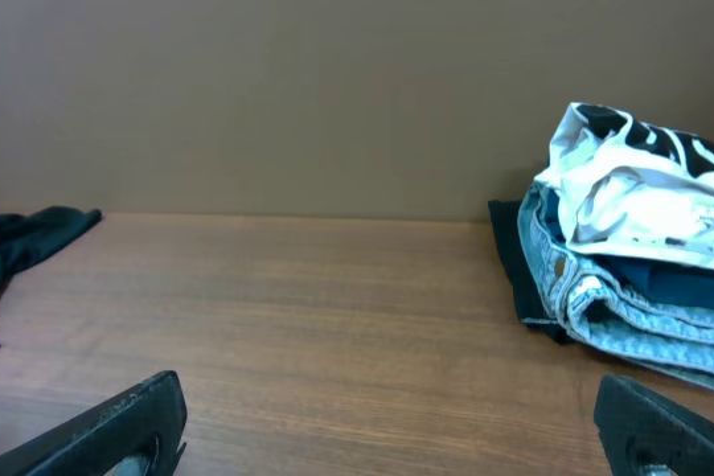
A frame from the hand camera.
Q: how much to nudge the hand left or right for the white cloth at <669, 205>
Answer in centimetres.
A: 22 cm right, approximately.
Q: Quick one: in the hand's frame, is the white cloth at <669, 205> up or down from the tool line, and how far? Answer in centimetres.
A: You'd move 5 cm down.
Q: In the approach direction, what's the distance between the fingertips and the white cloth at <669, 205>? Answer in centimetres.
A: The white cloth at <669, 205> is 25 cm ahead.
